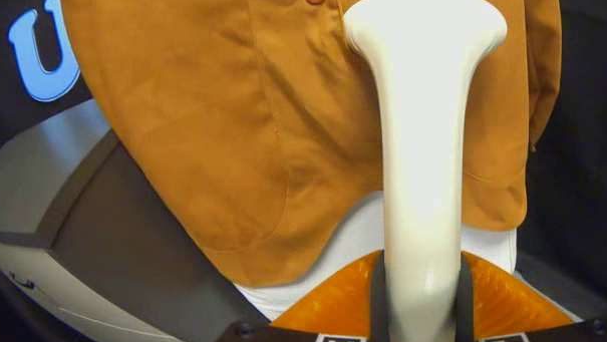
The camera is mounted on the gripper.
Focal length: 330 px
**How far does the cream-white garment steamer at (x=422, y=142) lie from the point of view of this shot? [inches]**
4.8 inches, roughly.

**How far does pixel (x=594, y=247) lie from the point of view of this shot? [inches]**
21.6 inches, roughly.

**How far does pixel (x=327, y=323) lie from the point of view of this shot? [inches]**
3.8 inches, roughly.

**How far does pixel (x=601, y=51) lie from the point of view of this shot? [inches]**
14.6 inches, roughly.

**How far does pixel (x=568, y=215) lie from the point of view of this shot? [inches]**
24.3 inches, roughly.

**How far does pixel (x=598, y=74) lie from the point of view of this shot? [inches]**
15.8 inches, roughly.

